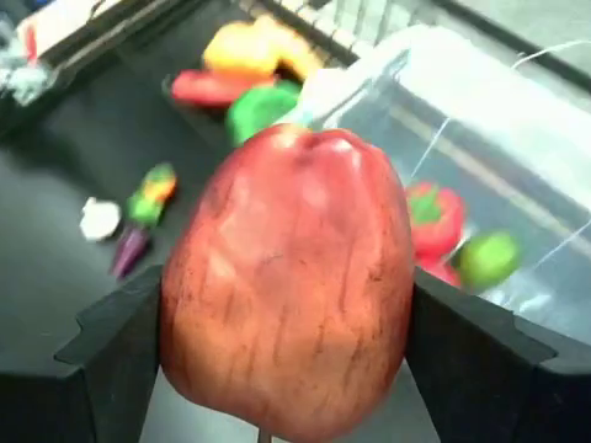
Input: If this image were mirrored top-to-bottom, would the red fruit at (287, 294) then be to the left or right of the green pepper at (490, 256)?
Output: Left
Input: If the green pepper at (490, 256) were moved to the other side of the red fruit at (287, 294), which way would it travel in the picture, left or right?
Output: Left
